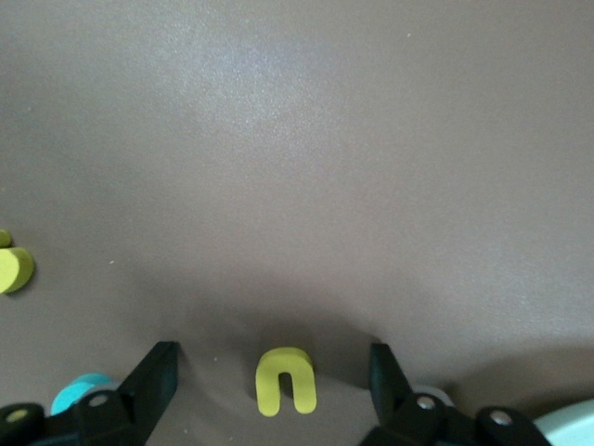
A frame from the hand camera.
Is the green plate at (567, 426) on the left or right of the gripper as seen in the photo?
right
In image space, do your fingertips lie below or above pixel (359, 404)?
above
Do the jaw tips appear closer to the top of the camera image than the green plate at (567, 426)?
yes
